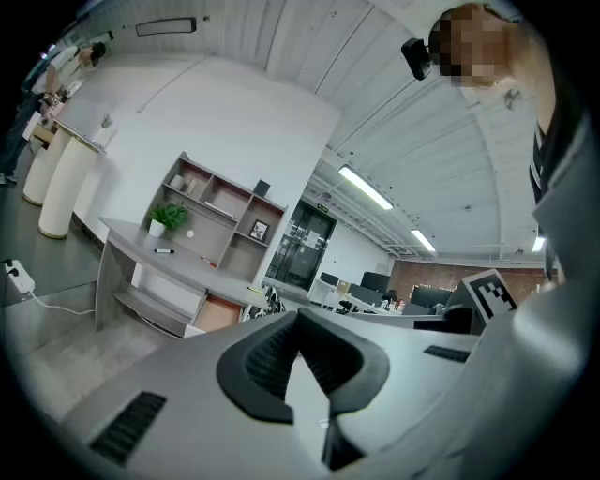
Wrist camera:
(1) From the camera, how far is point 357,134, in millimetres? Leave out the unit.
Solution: 1677
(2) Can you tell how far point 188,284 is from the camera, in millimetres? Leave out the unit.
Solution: 522
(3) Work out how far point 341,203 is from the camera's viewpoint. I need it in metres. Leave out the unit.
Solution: 3.584
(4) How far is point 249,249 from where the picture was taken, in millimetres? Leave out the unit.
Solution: 1018
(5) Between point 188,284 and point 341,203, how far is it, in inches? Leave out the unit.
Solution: 142.9
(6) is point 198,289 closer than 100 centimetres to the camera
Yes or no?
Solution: yes
